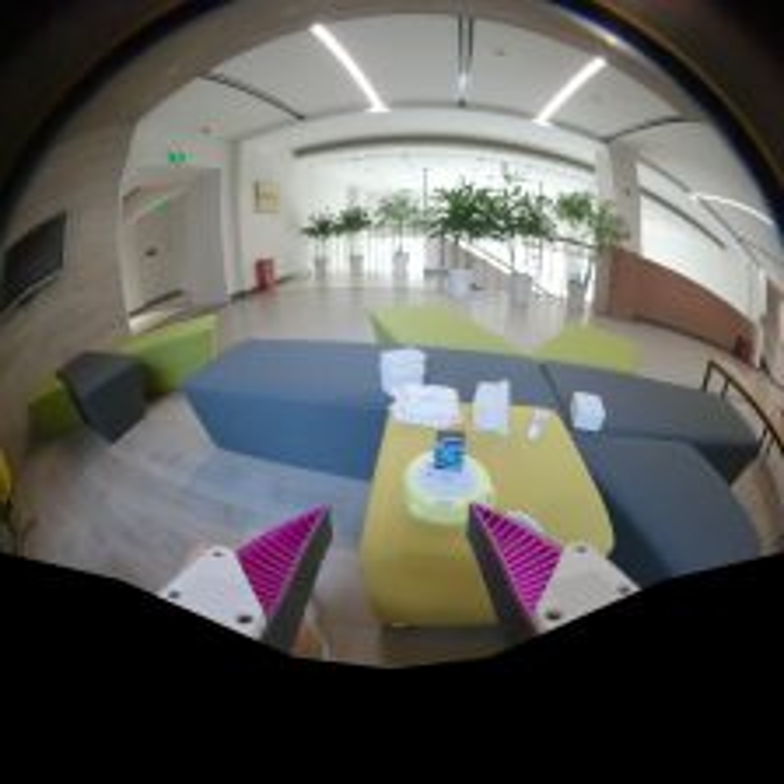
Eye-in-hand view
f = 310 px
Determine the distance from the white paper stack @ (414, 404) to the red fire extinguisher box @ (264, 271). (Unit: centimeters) Around 525.0 centimeters.
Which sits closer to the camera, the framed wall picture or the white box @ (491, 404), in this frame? The white box.
